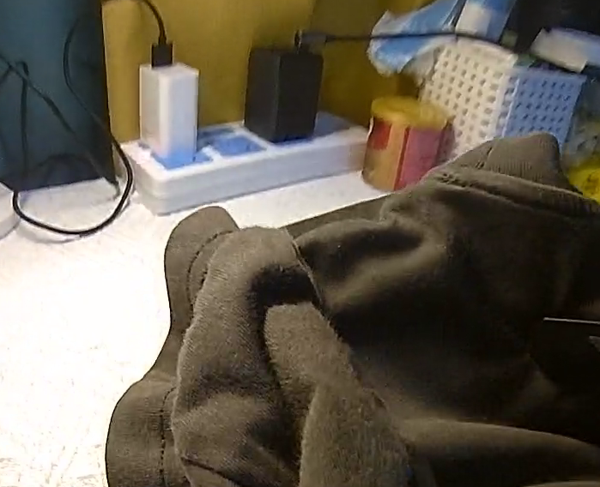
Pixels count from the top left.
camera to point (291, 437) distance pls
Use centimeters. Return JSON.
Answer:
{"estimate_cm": 9.2}
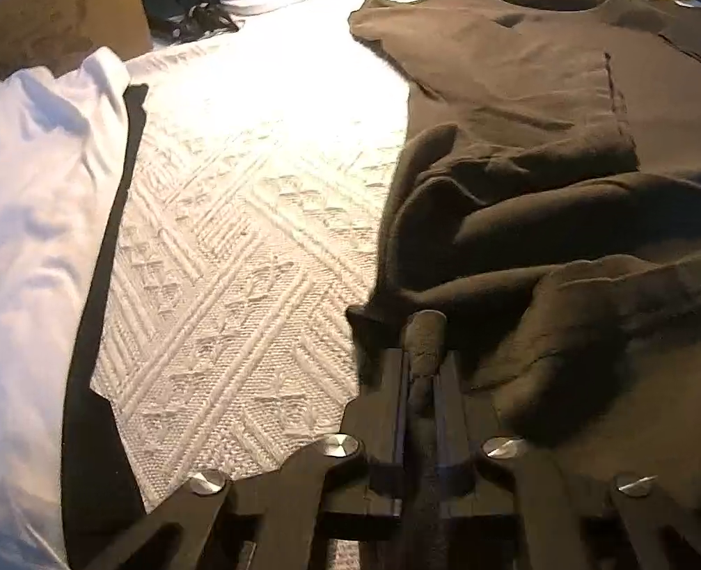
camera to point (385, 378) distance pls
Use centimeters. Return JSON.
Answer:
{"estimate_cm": 10.4}
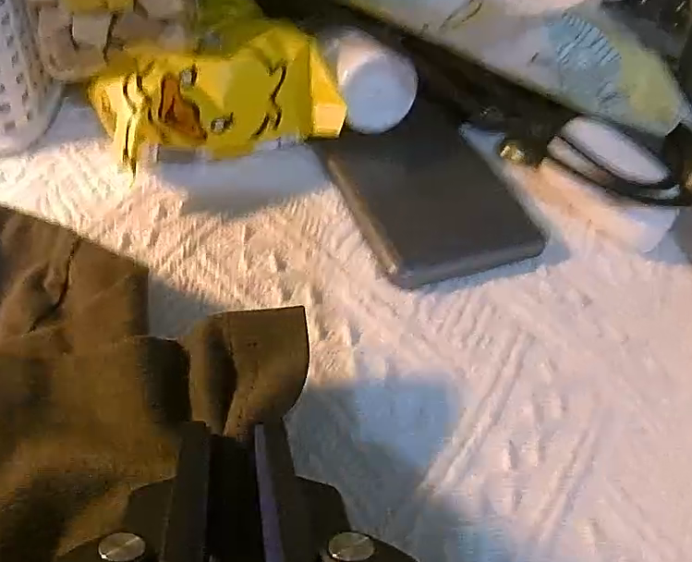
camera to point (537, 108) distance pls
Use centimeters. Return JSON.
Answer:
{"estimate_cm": 21.3}
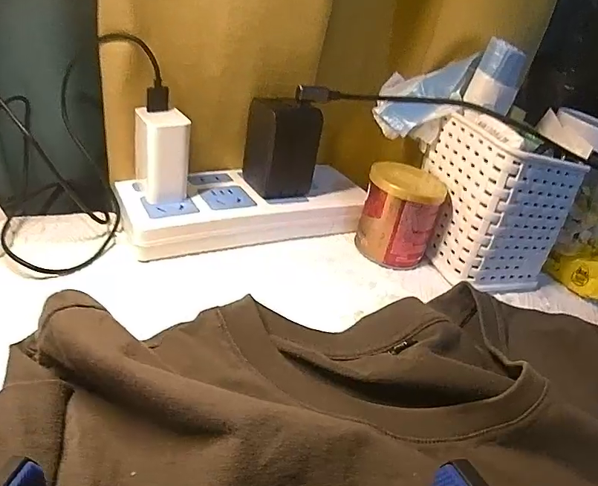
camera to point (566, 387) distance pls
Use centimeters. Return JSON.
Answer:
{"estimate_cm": 24.4}
